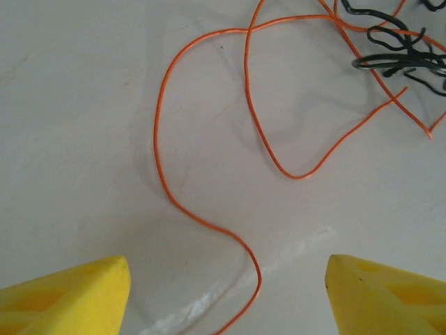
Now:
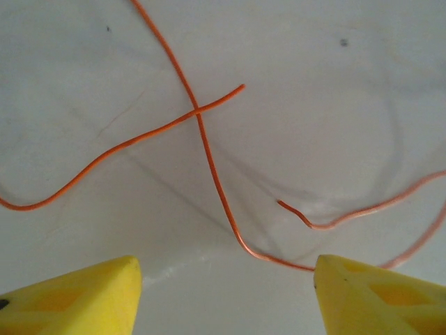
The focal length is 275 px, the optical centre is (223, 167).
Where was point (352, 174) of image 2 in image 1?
[387, 156]
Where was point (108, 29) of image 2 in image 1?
[219, 48]
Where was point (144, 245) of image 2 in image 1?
[243, 210]
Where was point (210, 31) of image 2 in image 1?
[285, 51]
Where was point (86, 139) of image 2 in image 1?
[202, 125]
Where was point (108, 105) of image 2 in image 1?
[218, 100]
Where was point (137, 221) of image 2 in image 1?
[238, 190]
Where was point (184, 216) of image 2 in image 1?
[272, 187]
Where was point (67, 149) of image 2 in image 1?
[189, 132]
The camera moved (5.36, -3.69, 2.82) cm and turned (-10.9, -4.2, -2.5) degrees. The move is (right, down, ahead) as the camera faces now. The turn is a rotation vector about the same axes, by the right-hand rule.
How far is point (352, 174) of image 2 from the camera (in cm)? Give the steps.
Match in image 1: (387, 156)
Lens distortion: small
Corrected for the turn = (387, 156) rotated by (10.9, 4.2, 2.5) degrees = (422, 109)
Shift in x = 422 − 352 = 70 px
Pixels from centre = 422 − 223 = 199 px
Depth = (focal length × move right − pixels from centre × move ahead) / shift = (275 × 5.36 − 199 × 2.82) / 70 = (1474 − 561.18) / 70 = 912.82 / 70 = 13.0 cm
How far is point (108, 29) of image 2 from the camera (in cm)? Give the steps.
Match in image 1: (219, 48)
Lens distortion: small
Corrected for the turn = (219, 48) rotated by (10.9, 4.2, 2.5) degrees = (247, -21)
Shift in x = 247 − 108 = 139 px
Pixels from centre = 247 − 223 = 24 px
Depth = (focal length × move right − pixels from centre × move ahead) / shift = (275 × 5.36 − 24 × 2.82) / 139 = (1474 − 67.68) / 139 = 1406.32 / 139 = 10.1 cm
